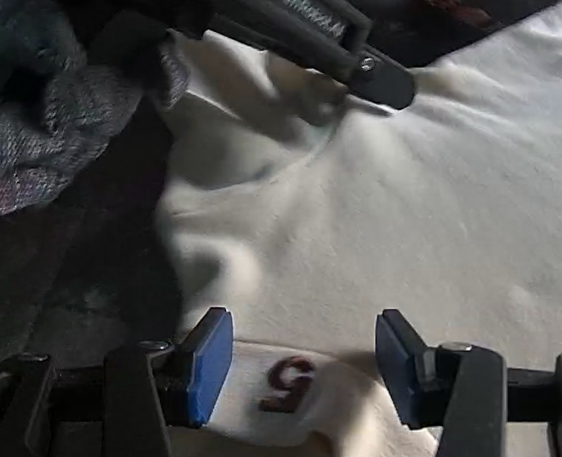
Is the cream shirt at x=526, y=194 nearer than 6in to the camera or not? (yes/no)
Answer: no
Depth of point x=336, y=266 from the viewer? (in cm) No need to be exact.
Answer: 20cm from the camera.
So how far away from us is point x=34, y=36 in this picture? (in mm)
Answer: Roughly 150mm from the viewpoint.
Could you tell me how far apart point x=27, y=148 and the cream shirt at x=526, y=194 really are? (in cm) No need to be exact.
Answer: approx 19cm
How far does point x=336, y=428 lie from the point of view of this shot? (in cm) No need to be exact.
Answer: Approximately 14cm.
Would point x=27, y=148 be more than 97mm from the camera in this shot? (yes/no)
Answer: yes
